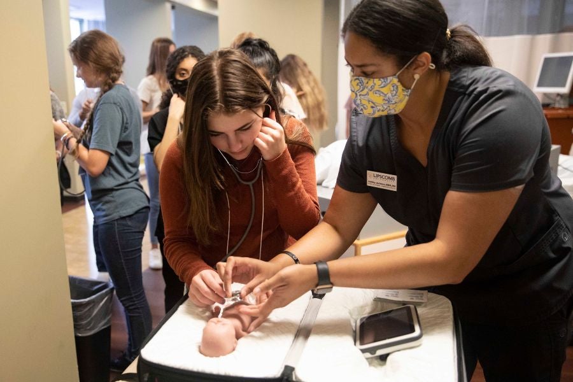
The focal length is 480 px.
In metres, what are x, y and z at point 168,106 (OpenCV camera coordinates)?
(-0.58, -0.42, 2.39)

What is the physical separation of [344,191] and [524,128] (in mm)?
450

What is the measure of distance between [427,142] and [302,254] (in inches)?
15.2

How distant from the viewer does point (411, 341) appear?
88 cm

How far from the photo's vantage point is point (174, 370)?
0.83m

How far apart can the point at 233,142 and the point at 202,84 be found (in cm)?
15

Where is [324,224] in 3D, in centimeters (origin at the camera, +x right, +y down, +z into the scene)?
(10, 8, 122)

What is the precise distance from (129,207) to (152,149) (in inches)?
14.5

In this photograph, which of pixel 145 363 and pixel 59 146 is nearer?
pixel 145 363

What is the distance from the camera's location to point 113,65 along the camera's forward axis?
6.95 ft

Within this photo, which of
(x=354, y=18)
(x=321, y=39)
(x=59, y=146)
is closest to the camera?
(x=354, y=18)

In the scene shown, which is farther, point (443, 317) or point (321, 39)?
point (321, 39)

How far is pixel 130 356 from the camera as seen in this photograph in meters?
2.32

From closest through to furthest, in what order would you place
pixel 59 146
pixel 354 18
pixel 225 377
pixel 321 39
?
1. pixel 225 377
2. pixel 354 18
3. pixel 59 146
4. pixel 321 39

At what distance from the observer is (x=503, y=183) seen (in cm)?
87

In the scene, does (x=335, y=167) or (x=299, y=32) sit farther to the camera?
(x=299, y=32)

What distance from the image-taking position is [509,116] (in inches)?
34.4

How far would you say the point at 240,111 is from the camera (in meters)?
1.13

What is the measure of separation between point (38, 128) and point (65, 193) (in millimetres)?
4428

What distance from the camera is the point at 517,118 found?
2.87 feet

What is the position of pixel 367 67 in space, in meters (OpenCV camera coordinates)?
(0.17, -0.25, 0.98)

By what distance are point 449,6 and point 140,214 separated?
3430 mm

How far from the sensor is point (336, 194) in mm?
1215
